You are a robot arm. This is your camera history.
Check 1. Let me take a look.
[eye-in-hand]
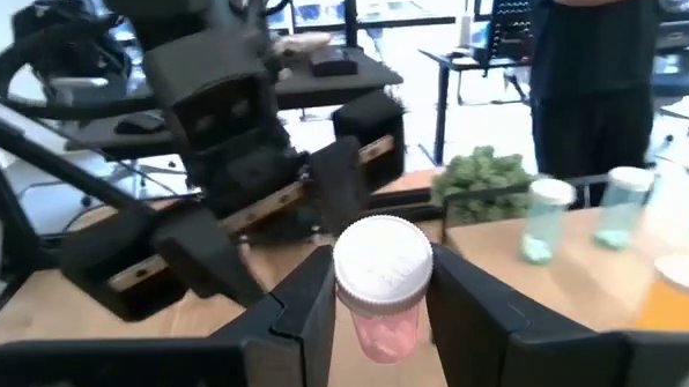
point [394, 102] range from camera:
8.5 inches
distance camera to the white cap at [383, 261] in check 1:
3.8 inches
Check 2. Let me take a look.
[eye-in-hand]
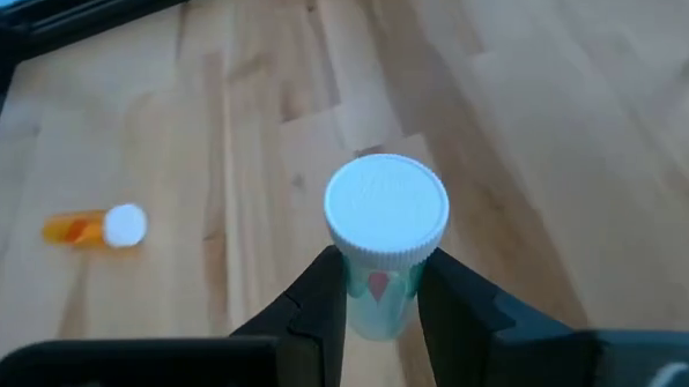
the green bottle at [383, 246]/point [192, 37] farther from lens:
point [192, 37]
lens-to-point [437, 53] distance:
9.9 inches
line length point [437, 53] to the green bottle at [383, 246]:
8.4 inches
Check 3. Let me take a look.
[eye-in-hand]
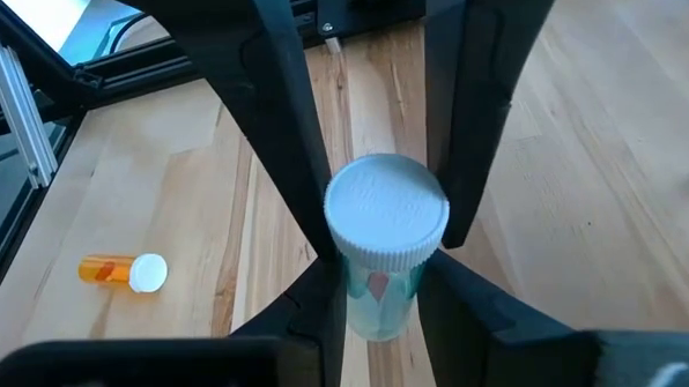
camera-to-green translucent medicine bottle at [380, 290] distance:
3.7 inches
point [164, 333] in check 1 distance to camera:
16.9 inches
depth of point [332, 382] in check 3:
3.0 inches
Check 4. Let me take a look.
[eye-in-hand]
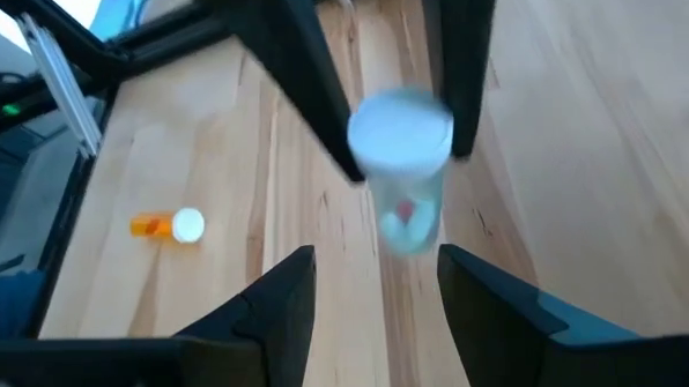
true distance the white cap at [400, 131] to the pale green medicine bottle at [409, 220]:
1.0 inches
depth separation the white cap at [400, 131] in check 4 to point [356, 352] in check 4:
5.4 inches
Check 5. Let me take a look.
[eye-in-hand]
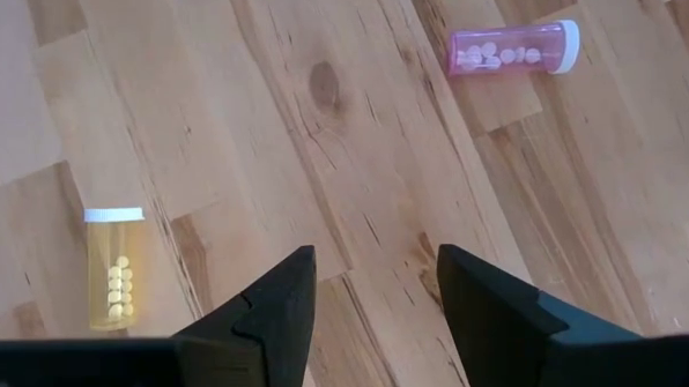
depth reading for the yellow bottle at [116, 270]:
8.1 inches
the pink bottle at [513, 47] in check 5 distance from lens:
8.1 inches
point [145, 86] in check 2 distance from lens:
12.3 inches
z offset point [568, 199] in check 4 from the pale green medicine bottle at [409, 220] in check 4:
4.5 inches
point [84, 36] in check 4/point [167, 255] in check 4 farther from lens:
point [84, 36] in check 4
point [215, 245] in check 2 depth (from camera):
9.1 inches
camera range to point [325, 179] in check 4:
11.1 inches
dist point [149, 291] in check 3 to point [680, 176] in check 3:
13.5 inches
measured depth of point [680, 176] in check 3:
8.3 inches
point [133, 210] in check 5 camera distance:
7.9 inches
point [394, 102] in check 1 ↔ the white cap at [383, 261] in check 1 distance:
5.5 inches
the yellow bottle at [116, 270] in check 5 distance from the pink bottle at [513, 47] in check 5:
10.0 inches
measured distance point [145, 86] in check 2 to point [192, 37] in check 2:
2.3 inches
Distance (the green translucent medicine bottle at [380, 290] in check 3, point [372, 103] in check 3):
9.5 inches
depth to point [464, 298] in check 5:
3.4 inches
